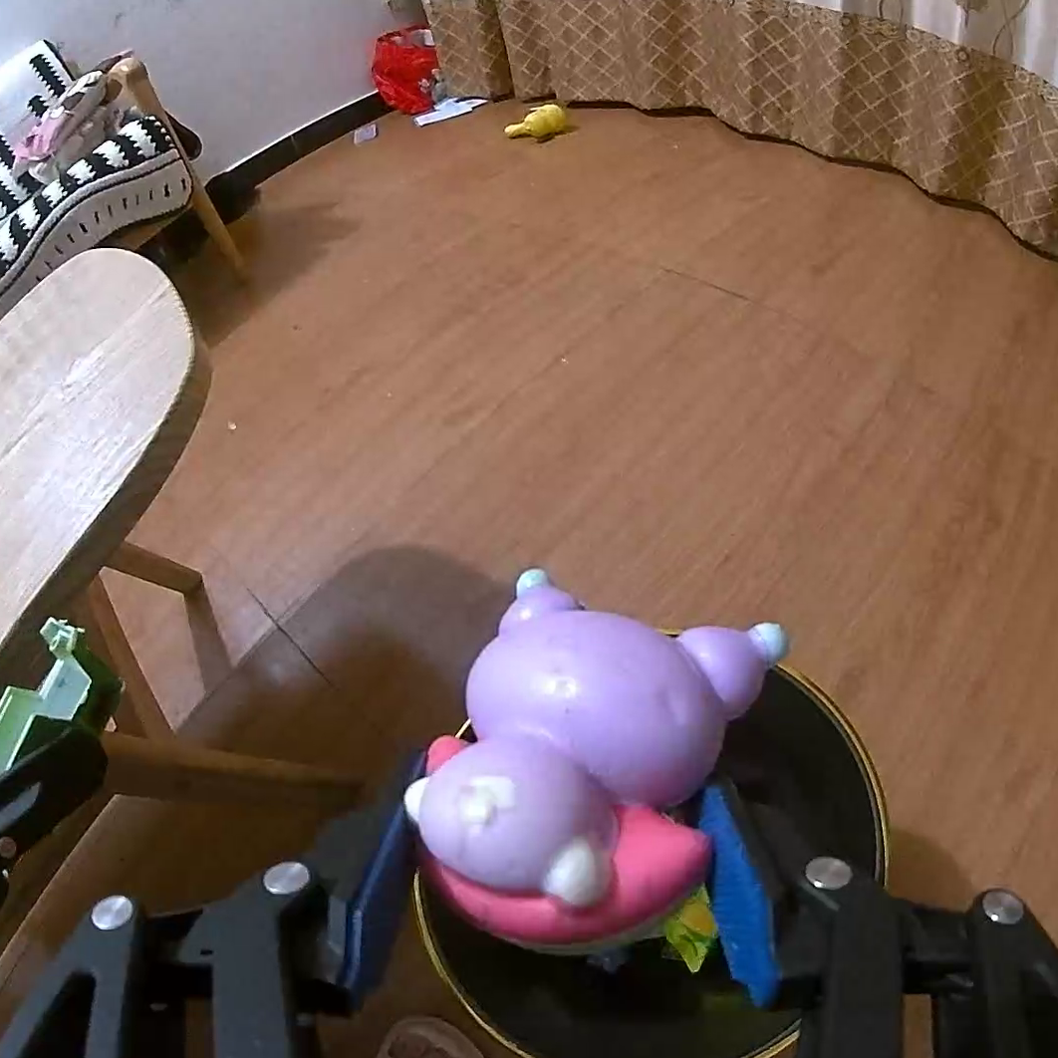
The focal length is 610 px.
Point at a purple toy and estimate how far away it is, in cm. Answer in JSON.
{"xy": [591, 711], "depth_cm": 10.0}
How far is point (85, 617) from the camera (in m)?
0.439
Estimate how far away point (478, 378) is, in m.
0.826
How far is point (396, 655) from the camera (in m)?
0.650
